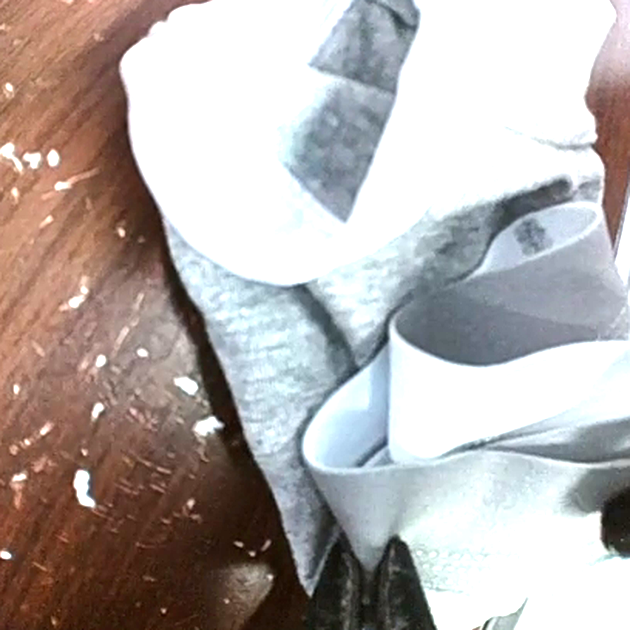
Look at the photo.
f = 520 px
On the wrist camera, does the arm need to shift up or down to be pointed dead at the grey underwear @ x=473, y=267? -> Nudge it up.
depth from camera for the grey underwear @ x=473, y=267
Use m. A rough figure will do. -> Its depth is about 0.09 meters.
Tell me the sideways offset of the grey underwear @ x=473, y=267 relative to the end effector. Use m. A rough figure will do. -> 0.02 meters right or so.
